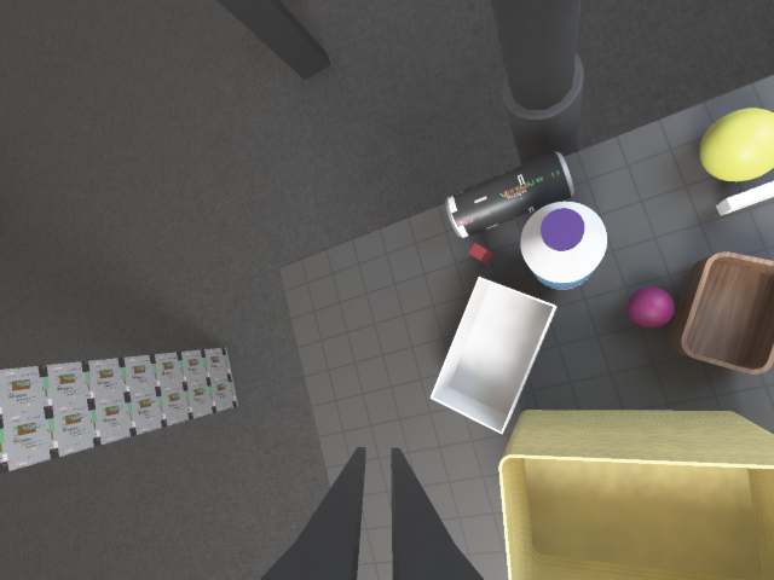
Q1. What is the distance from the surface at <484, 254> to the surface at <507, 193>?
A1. 0.070 m

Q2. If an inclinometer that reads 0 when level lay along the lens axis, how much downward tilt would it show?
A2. 68°

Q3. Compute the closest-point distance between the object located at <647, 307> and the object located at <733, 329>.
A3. 0.007 m

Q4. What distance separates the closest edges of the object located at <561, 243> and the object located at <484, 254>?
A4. 0.041 m

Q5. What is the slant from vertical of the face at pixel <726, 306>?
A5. 90°

